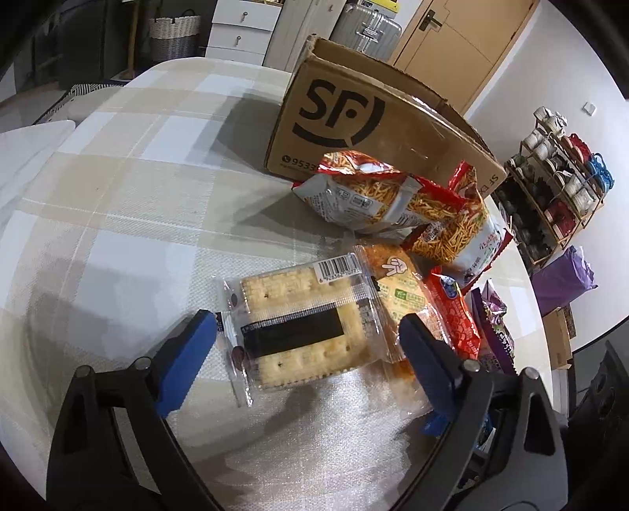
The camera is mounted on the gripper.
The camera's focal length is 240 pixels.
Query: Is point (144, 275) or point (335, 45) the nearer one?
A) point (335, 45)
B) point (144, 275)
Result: B) point (144, 275)
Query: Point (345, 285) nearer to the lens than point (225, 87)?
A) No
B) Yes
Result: B) Yes
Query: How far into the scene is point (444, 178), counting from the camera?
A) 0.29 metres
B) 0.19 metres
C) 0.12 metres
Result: B) 0.19 metres
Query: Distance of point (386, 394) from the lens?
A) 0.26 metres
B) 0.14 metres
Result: B) 0.14 metres
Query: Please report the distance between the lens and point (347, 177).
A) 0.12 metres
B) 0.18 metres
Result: A) 0.12 metres
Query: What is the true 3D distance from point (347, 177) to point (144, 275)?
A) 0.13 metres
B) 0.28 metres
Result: A) 0.13 metres
